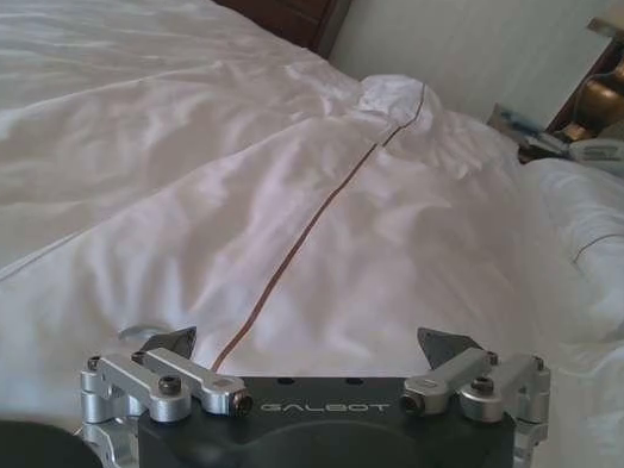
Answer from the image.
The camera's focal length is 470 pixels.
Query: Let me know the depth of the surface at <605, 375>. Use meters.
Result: 0.62
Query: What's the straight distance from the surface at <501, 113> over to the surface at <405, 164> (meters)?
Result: 1.45
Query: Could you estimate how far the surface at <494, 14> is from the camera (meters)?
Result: 2.94
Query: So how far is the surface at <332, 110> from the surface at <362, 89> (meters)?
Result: 0.34
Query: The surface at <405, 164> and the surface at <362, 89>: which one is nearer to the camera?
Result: surface at <405, 164>
